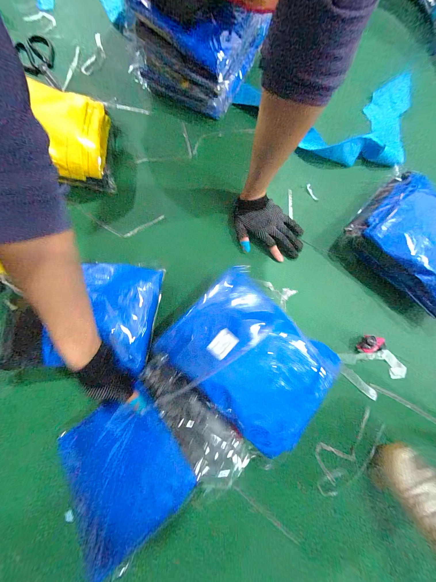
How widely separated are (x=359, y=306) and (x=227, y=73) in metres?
0.574

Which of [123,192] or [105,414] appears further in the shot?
[123,192]

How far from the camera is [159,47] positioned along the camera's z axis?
444 mm

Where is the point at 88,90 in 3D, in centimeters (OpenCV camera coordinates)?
(-34.7, -53.8, 56.5)

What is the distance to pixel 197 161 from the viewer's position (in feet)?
1.667

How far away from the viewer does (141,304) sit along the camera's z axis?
0.411m

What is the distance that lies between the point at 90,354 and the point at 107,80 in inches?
28.80

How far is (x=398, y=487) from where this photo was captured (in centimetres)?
33.8

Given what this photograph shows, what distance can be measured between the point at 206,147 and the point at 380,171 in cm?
39.9

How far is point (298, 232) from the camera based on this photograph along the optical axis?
0.460 meters

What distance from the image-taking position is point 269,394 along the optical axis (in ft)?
1.112

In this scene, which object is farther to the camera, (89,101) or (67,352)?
(89,101)

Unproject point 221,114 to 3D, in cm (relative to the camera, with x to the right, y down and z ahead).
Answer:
(0.9, -41.0, 49.0)

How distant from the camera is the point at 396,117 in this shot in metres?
0.497

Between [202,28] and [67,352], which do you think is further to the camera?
[202,28]

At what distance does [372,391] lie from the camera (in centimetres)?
41.1

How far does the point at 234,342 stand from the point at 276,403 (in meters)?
0.116

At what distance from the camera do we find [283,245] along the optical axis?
0.446 m

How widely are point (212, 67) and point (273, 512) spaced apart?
87.8 cm

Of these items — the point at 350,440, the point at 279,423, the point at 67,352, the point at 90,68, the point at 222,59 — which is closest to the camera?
the point at 67,352

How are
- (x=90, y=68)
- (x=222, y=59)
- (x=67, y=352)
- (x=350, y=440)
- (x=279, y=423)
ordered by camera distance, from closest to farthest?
(x=67, y=352) < (x=279, y=423) < (x=350, y=440) < (x=222, y=59) < (x=90, y=68)

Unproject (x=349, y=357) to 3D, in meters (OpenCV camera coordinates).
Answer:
(0.260, 0.131, 0.417)

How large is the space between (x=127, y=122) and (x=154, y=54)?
5.66 inches
